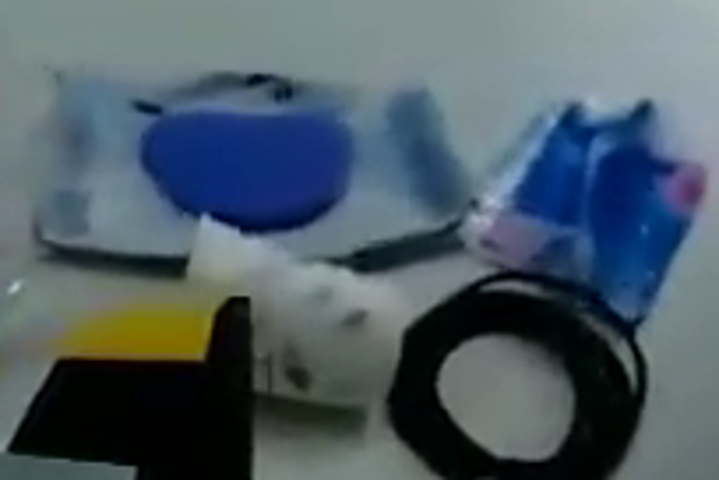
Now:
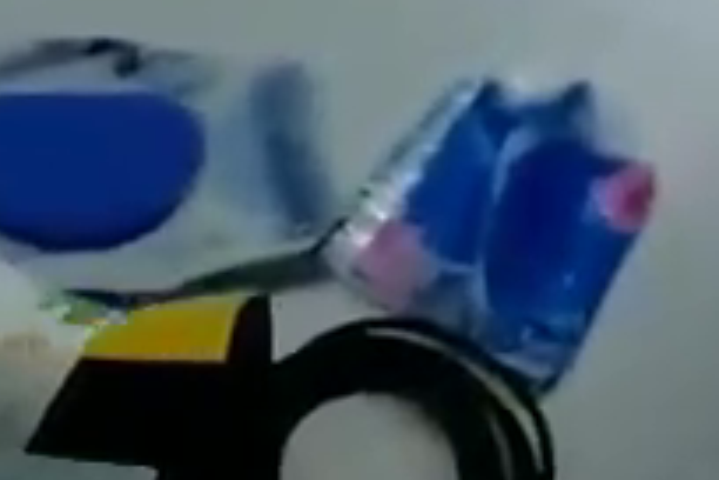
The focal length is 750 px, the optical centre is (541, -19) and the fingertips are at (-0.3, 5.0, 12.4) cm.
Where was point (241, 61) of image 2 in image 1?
[376, 87]
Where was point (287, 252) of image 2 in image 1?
[429, 229]
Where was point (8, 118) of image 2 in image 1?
[187, 131]
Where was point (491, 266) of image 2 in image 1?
[593, 230]
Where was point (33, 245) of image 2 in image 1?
[223, 227]
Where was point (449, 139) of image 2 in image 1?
[545, 146]
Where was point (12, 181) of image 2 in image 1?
[196, 179]
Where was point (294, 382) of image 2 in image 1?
[440, 327]
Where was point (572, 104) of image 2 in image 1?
[639, 117]
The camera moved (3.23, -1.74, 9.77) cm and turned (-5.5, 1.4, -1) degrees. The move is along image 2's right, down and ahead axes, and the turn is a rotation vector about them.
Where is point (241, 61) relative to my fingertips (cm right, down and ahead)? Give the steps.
Same point in image 1: (376, 87)
Lens distortion: too large to triangulate
Depth by eye ≈ 33.0 cm
Right of the camera ≈ -14.1 cm
Down from the camera ≈ 3.7 cm
Offset = (right, down, depth) − fingertips = (-14.1, 3.7, 33.0) − (-0.3, 5.0, 12.4) = (-13.8, -1.3, 20.6) cm
Would closing now pinch that exact spot? no
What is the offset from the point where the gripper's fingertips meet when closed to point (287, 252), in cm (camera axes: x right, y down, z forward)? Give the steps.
Same point in image 1: (429, 229)
Lens distortion: too large to triangulate
Depth by eye ≈ 25.1 cm
Right of the camera ≈ -9.3 cm
Down from the camera ≈ 9.9 cm
Offset = (right, down, depth) − fingertips = (-9.3, 9.9, 25.1) − (-0.3, 5.0, 12.4) = (-9.0, 4.9, 12.7) cm
Would closing now pinch that exact spot? no
